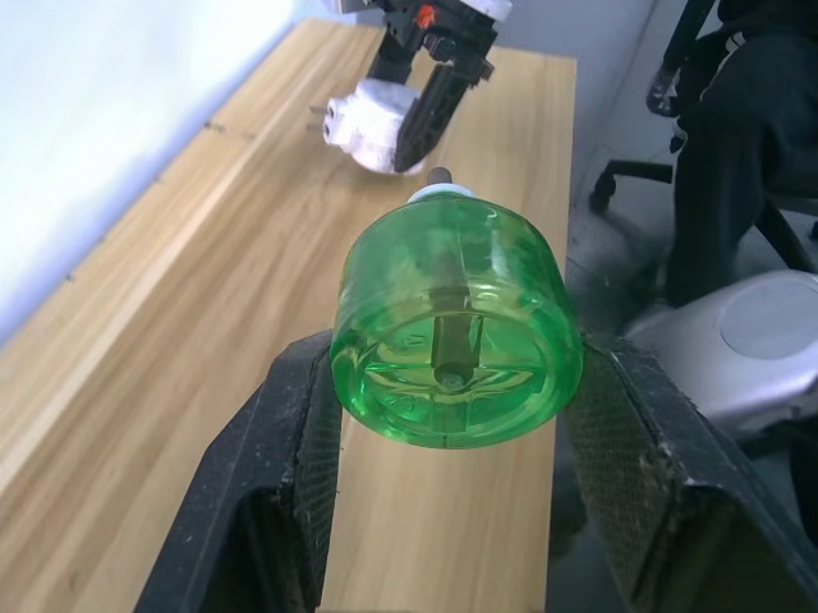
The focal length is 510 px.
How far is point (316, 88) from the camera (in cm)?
44.5
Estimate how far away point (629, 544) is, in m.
0.068
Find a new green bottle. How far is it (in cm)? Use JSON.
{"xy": [458, 348], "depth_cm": 8.0}
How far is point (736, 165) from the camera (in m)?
0.840
